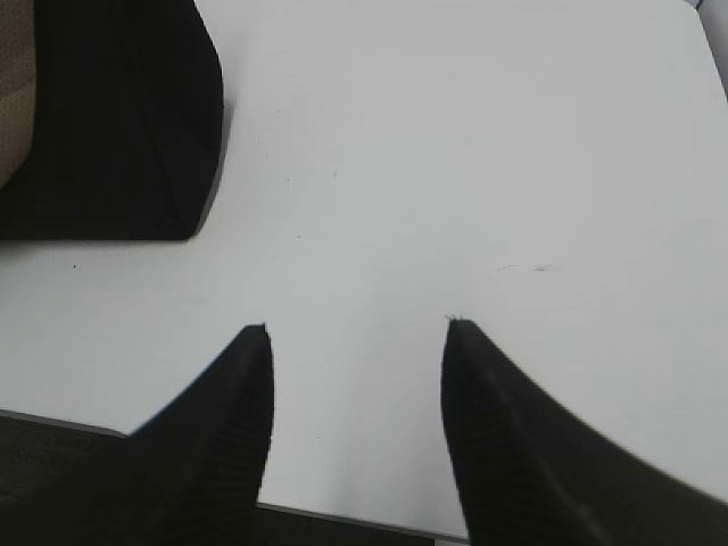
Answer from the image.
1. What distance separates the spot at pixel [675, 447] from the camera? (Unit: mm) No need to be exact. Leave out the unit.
328
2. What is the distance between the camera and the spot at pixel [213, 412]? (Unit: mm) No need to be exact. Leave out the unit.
83
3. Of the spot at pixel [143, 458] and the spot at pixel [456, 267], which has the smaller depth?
spot at pixel [143, 458]
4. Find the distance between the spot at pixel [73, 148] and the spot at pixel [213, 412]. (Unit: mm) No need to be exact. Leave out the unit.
300
